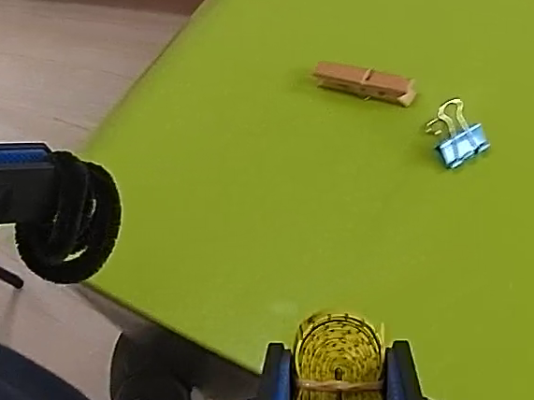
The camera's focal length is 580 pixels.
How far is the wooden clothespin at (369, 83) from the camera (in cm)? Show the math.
Actual span ≈ 6.3 cm
Edges: (313, 70), (416, 95)
Apparent span = sqrt((416 - 313)^2 + (95 - 70)^2) = 106 px
Distance = focal length * actual span / apparent span = 580 * 6.3 / 106 = 34.5 cm
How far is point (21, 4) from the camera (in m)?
1.296
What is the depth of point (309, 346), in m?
0.116
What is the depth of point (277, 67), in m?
0.359
